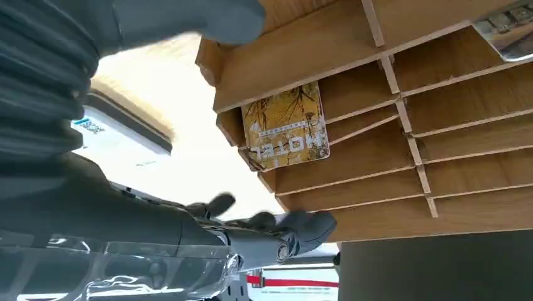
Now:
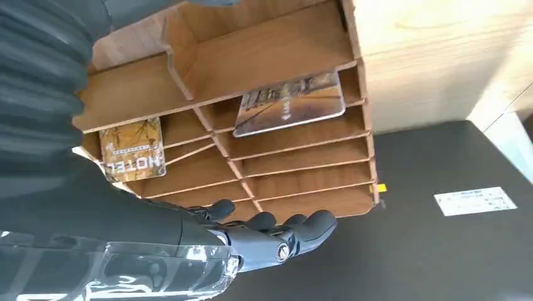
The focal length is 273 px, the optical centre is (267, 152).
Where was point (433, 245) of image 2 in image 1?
out of view
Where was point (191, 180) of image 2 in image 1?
[342, 170]
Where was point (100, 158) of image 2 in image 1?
[243, 142]
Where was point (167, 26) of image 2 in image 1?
out of view
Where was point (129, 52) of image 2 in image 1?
[280, 14]
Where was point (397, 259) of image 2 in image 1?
out of view
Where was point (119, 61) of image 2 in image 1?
[266, 29]
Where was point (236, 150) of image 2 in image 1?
[423, 123]
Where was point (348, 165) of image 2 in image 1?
out of view
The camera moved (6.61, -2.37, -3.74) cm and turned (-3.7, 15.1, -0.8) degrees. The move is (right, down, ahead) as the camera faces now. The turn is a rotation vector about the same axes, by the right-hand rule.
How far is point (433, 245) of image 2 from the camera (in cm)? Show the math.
Same point in image 1: out of view, so can't triangulate
Depth by eye ≈ 26.7 cm
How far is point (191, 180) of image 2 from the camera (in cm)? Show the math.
Same point in image 1: (342, 170)
Lens distortion: small
Corrected for the turn = (342, 170) rotated by (3.7, -15.1, 0.8) degrees = (268, 152)
Parallax in x = 268 − 191 = 77 px
Pixels from centre = 268 − 267 = 1 px
Depth = (focal length × move right − pixels from centre × move ahead) / parallax = (273 × 6.61 − 1 × (-3.74)) / 77 = (1804.53 − (-3.74)) / 77 = 1808.27 / 77 = 23.5 cm
